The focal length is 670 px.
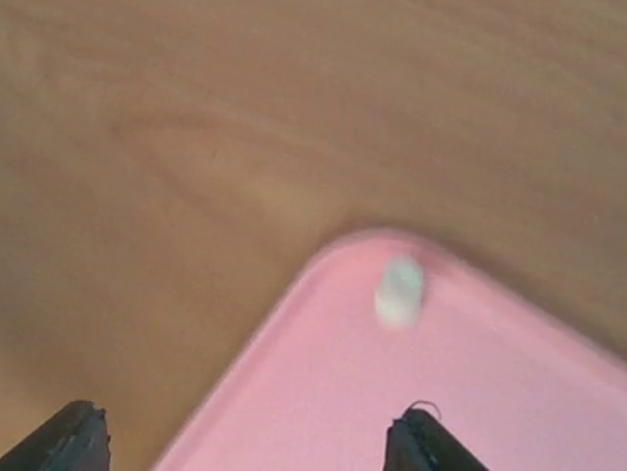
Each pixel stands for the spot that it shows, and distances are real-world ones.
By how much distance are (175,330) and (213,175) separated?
0.067m

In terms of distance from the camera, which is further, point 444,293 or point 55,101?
point 55,101

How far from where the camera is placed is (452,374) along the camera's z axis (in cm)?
24.5

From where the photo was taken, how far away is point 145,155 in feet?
0.933

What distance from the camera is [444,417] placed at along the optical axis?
240 millimetres

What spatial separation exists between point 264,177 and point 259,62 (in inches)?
2.30

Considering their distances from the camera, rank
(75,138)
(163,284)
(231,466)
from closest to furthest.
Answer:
(231,466) → (163,284) → (75,138)

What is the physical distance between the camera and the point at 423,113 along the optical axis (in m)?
0.285

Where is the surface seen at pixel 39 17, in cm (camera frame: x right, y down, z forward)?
(-13.6, -10.8, 31.5)

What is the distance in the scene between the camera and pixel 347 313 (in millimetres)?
254

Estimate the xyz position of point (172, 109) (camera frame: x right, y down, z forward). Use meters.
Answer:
(-0.063, -0.056, 0.292)

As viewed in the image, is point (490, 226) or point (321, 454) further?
point (490, 226)

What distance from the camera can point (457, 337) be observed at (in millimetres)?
249

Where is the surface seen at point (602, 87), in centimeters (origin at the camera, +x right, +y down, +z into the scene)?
(11.9, -6.1, 28.5)

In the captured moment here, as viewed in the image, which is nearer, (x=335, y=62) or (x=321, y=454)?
(x=321, y=454)

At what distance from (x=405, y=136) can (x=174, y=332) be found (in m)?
0.124

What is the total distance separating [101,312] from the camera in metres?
0.261

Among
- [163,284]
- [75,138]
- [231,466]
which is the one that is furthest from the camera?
[75,138]

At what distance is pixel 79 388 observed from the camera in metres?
0.250

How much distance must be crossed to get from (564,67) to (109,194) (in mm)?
201

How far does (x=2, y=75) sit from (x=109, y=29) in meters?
0.056

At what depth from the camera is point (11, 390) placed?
0.251 meters

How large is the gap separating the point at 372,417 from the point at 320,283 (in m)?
0.052
